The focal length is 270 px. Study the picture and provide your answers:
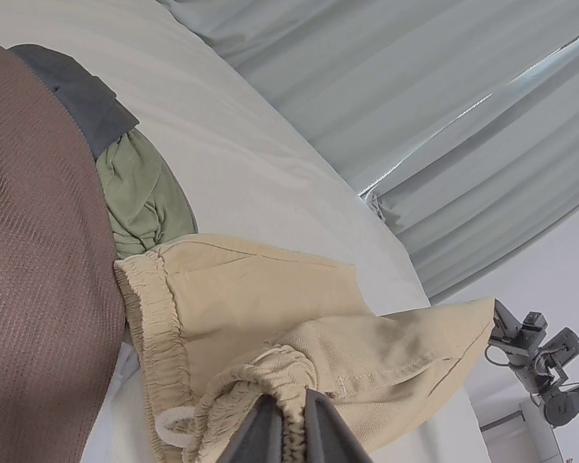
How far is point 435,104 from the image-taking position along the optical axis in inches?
43.07

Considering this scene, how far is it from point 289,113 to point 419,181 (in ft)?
2.563

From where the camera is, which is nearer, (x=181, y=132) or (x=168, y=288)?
(x=168, y=288)

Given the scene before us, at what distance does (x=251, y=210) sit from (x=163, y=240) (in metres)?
0.199

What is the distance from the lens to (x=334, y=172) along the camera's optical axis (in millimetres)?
1214

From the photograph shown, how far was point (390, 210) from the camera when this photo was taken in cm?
148.6

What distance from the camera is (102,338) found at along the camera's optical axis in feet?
0.419

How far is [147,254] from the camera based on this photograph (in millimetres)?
181

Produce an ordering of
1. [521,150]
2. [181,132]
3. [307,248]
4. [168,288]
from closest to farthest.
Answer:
[168,288] → [181,132] → [307,248] → [521,150]

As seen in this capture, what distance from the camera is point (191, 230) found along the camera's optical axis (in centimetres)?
23.9

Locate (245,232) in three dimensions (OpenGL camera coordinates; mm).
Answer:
(-58, 0, -352)

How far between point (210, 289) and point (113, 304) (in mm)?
83

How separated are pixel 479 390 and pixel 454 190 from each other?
5.452 feet

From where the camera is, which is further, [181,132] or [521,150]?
[521,150]

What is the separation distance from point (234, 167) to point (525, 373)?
605 millimetres

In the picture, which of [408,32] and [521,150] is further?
[521,150]

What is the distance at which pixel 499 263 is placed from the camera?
1.792 metres

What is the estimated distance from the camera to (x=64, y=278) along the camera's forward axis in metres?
0.122

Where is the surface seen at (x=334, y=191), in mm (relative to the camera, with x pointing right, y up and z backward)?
(160, 143, -957)

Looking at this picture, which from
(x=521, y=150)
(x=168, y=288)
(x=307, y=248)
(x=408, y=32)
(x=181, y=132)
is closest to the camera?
(x=168, y=288)

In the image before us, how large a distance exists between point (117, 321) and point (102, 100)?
0.194m

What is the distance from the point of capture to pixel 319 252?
0.501 m

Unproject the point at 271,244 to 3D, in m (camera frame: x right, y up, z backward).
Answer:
(-0.026, -0.018, -0.385)
